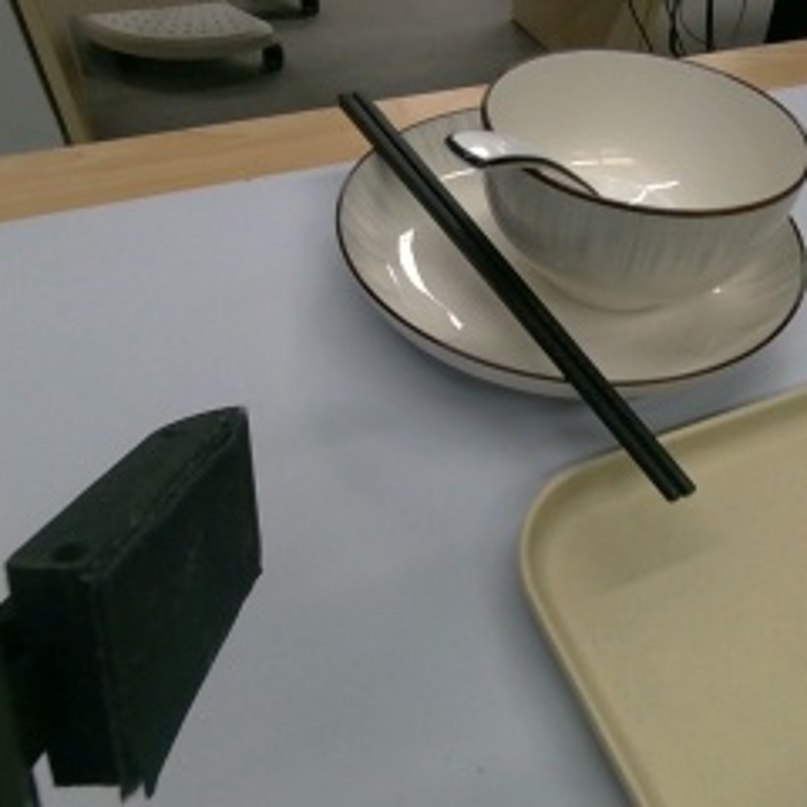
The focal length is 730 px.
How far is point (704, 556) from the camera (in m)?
0.219
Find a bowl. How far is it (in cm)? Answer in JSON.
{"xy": [690, 152], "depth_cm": 29.2}
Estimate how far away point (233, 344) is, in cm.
27.0
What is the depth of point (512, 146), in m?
0.211
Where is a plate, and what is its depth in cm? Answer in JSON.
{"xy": [664, 344], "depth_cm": 27.2}
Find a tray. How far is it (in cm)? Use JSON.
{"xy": [758, 701], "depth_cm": 19.2}
